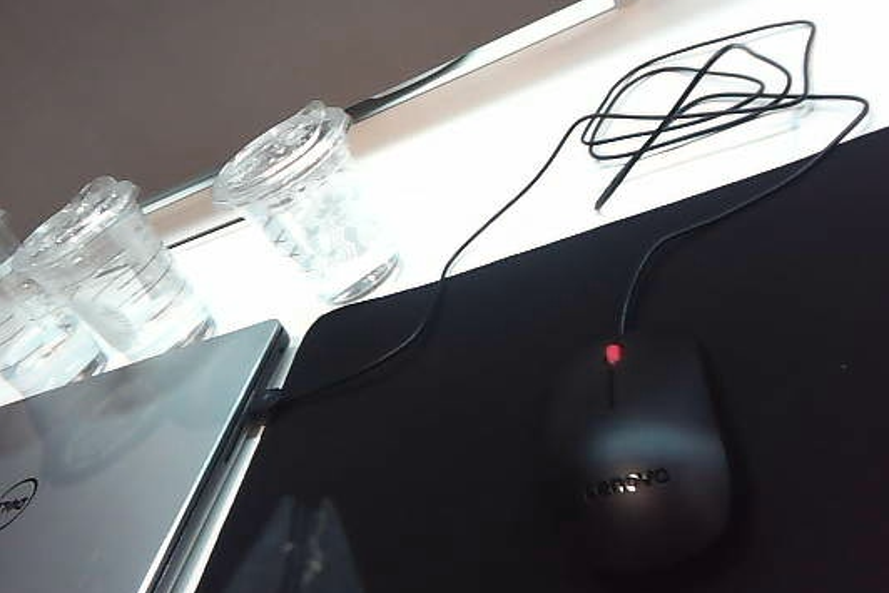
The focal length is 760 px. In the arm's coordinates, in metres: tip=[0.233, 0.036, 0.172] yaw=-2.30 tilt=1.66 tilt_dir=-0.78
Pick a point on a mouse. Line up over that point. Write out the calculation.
Mouse: at (640, 448)
Going straight down, the gripper lands: below the picture
Error right in the picture ≈ 0.034 m
Error up in the picture ≈ 0.121 m
Picture right, in the arm's axes = (cos(yaw), sin(yaw)) = (cos(-2.30), sin(-2.30)) = (-0.666, -0.746)
Picture up, in the arm's axes = (-sin(yaw), cos(yaw)) = (0.746, -0.666)
Move = error right × picture right + error up × picture up = 0.034 × (-0.666, -0.746) + 0.121 × (0.746, -0.666) = (0.068, -0.106) m
Target = tip + move = (0.233, 0.036) + (0.068, -0.106) = (0.301, -0.070) m
Distance to move = √(0.068² + (-0.106)²) = 0.126 m
Already lined up (within 0.02 m)? 0.126 ≥ 0.02, so no
